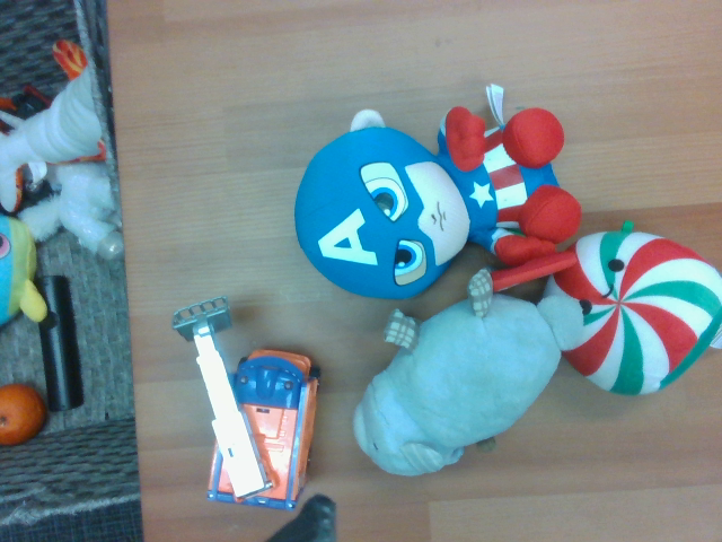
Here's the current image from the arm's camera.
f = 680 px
Operator: Do you have the plush hero doll in sight?
Robot: yes
Operator: Does point (x=395, y=248) or point (x=344, y=117) sit farther from the camera?
Robot: point (x=344, y=117)
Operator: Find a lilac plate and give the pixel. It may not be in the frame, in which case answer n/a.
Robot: n/a
Operator: Locate a wooden coffee table with one point. It may not be in the frame, in which case answer n/a.
Robot: (x=339, y=69)
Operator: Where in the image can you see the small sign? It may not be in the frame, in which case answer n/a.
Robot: n/a
Operator: Can you tell me which is farther away, point (x=289, y=418) or point (x=168, y=77)?
Robot: point (x=168, y=77)
